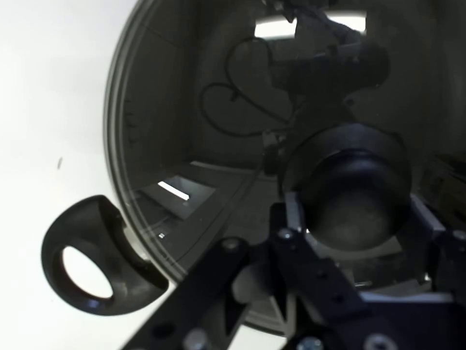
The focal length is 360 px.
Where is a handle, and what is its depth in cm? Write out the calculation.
Location: (87, 227)
Edge pixels: (61, 214), (129, 312)
Size in the image = √((129 - 61)² + (312 - 214)²) = 119 px
Physical size ≈ 7.8 cm
Depth = focal length · physical size / size in the image = 360 · 7.8 / 119 = 23.6 cm
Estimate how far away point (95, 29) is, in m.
0.269
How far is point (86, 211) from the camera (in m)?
0.227
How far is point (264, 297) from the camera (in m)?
0.119
